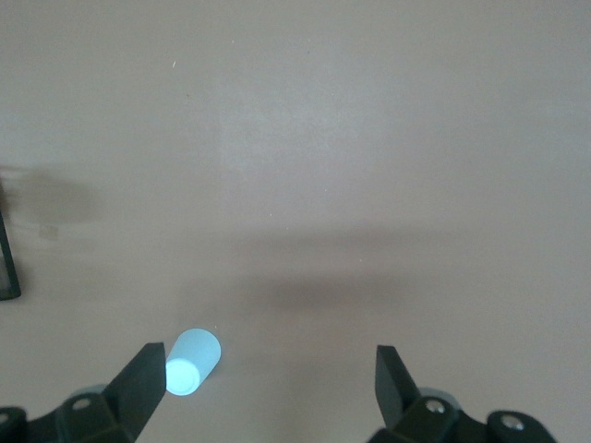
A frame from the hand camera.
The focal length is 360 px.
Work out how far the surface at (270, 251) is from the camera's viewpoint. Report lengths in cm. 55.5 cm
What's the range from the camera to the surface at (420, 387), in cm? 57.8 cm
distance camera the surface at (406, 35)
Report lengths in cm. 50.5 cm
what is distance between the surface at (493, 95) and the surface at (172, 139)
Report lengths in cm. 47.7 cm
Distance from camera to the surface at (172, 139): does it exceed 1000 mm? no
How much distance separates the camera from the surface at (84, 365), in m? 0.591 m
